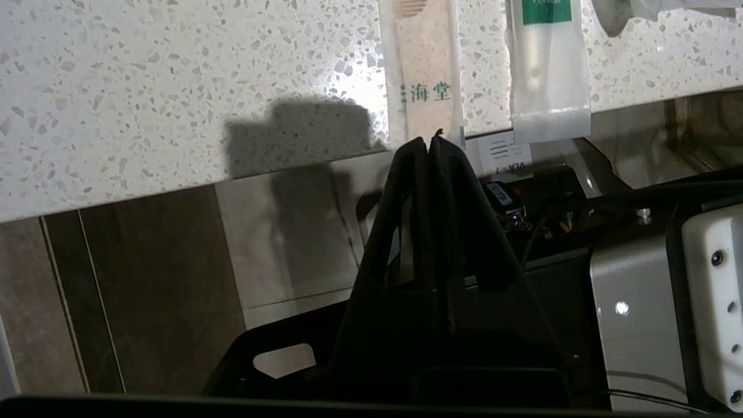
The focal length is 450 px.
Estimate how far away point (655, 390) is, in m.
0.271
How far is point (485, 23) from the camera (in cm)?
22.9
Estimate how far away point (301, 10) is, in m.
0.218
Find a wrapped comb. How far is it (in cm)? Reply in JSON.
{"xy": [420, 52], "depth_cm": 22.3}
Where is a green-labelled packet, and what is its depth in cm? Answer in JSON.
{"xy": [546, 25], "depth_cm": 22.2}
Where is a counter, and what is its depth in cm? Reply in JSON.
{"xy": [157, 45], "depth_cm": 21.2}
